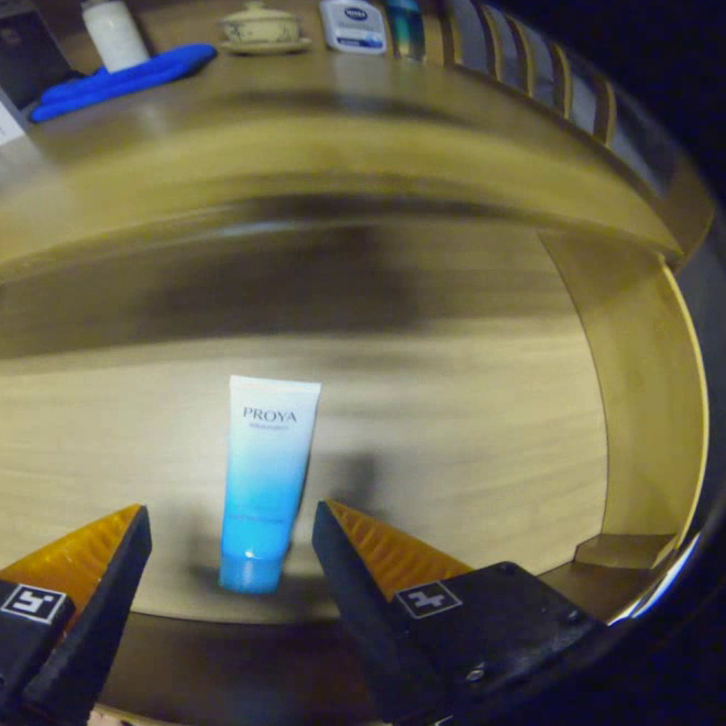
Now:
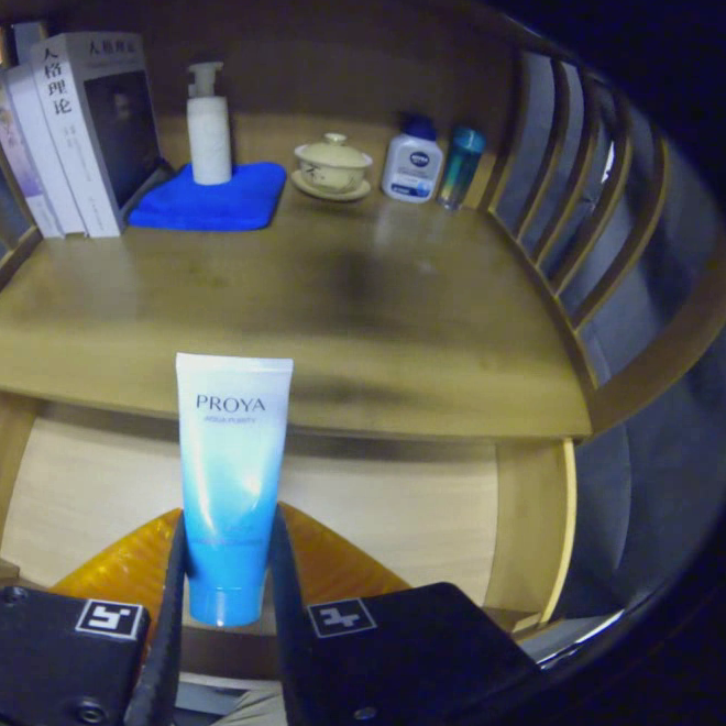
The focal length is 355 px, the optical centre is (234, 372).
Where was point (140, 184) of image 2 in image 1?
[44, 90]
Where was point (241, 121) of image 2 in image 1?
[148, 18]
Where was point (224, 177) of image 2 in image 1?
[140, 60]
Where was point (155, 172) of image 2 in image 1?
[65, 81]
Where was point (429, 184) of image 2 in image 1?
[378, 36]
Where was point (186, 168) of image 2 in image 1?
[99, 69]
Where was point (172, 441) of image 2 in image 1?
[124, 348]
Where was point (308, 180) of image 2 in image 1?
[236, 41]
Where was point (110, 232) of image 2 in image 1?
[13, 133]
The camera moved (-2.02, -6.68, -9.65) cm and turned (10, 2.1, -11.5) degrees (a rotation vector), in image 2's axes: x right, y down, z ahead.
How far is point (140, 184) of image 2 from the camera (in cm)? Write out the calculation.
Same point in image 1: (44, 90)
Lens distortion: too large to triangulate
Depth ~ 32.2 cm
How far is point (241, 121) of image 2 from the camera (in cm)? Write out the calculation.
Same point in image 1: (148, 18)
Lens distortion: too large to triangulate
Depth ~ 30.0 cm
